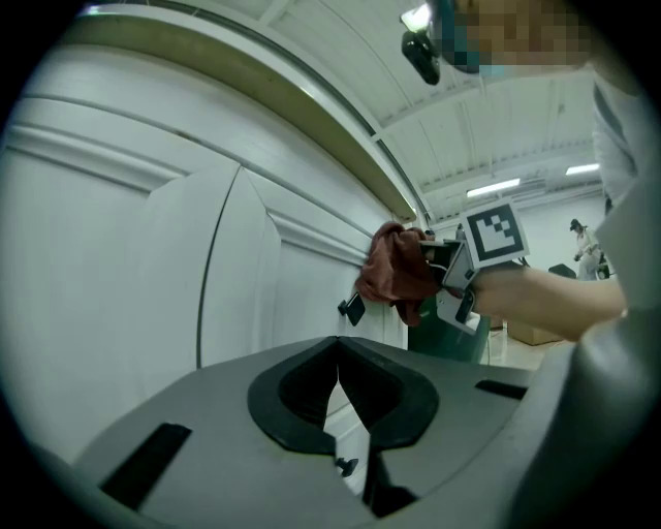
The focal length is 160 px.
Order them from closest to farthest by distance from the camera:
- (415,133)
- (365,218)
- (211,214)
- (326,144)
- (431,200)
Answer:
(211,214) < (326,144) < (365,218) < (415,133) < (431,200)

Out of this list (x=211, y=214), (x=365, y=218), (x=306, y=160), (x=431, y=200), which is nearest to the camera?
(x=211, y=214)

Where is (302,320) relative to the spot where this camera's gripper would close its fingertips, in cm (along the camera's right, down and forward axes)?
(-3.5, -0.2, 2.3)

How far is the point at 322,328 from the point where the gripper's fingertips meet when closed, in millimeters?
46

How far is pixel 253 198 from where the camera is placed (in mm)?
110

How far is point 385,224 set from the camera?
0.223 m

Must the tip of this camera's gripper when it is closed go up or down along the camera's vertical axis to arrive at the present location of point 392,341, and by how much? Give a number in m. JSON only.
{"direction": "down", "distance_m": 0.092}

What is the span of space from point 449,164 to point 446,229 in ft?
6.067

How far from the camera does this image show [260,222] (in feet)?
0.369

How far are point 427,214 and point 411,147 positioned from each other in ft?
6.397

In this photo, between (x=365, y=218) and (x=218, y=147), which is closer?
(x=218, y=147)

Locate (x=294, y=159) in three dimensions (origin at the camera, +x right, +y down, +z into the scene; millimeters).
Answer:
(-40, -112, 148)

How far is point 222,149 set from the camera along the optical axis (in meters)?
0.093

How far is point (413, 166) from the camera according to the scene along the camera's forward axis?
233.3 centimetres

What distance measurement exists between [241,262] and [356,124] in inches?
88.68

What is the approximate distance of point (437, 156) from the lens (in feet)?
6.670

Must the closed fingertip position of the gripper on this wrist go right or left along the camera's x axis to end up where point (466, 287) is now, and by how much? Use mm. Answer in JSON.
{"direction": "right", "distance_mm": 144}

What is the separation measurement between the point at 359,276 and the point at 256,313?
14.1 centimetres

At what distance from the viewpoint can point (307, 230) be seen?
0.474ft

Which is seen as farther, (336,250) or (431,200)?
(431,200)

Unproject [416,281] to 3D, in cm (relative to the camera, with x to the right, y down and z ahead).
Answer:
(11.8, 2.6, 20.1)

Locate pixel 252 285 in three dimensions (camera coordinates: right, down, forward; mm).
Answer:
(-57, 16, 103)

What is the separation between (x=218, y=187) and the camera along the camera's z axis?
0.298 ft

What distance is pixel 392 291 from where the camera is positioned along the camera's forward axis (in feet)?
0.655

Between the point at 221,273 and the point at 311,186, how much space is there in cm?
12.6

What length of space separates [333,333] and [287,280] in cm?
8.0

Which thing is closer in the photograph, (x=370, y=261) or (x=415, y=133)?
(x=370, y=261)
